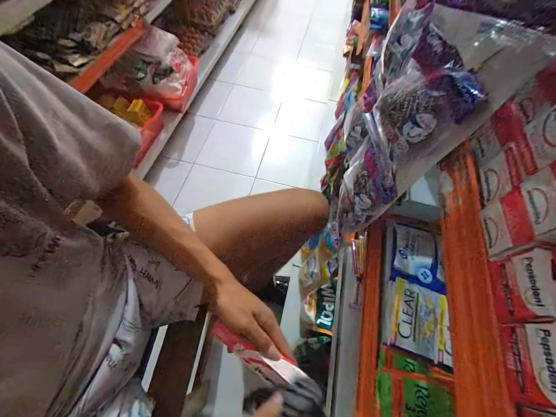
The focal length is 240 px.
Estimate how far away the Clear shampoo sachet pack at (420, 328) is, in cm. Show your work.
Opposite edges: (387, 280), (450, 368)
Real size ≈ 14.6 cm
Apparent size = sqrt((450 - 387)^2 + (368 - 280)^2) = 108 px
Depth = focal length * real size / apparent size = 240 * 14.6 / 108 = 32.4 cm
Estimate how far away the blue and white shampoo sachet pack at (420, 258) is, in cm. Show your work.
Opposite edges: (395, 224), (444, 294)
Real size ≈ 13.2 cm
Apparent size = sqrt((444 - 395)^2 + (294 - 224)^2) = 85 px
Depth = focal length * real size / apparent size = 240 * 13.2 / 85 = 37.3 cm
